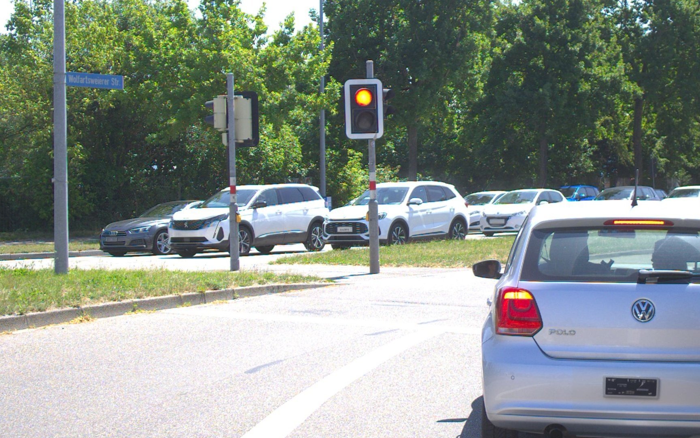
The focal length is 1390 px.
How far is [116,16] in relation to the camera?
132 feet

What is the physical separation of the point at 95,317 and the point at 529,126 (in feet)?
158

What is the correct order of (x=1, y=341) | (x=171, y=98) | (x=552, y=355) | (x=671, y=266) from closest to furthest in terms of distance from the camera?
(x=552, y=355)
(x=671, y=266)
(x=1, y=341)
(x=171, y=98)

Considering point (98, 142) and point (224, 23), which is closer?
point (224, 23)

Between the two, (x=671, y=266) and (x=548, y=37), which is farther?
(x=548, y=37)

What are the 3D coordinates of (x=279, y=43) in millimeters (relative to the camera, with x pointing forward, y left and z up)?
(42861, 2174, 5372)

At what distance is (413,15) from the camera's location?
47300 mm

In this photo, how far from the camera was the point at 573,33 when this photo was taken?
55918 millimetres

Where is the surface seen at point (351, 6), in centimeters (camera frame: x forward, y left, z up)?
(4753, -4, 723)

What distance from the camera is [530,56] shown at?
56586 mm

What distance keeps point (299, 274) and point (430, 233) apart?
9518 millimetres

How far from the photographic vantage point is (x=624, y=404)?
22.5 feet

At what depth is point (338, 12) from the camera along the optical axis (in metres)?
47.2

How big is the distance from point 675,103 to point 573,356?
64.5 m

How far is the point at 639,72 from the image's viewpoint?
63.8 metres

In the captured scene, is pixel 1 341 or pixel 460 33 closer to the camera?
pixel 1 341

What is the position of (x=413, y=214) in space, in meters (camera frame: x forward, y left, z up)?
(31.85, -1.47, 0.11)

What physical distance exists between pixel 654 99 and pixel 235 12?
3111 cm

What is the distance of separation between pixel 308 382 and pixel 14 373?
2496mm

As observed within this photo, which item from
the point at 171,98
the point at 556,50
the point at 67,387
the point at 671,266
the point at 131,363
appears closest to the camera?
the point at 671,266

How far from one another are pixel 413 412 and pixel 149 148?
3904cm

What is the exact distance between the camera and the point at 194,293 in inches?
693

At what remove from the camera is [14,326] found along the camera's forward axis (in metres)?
14.3
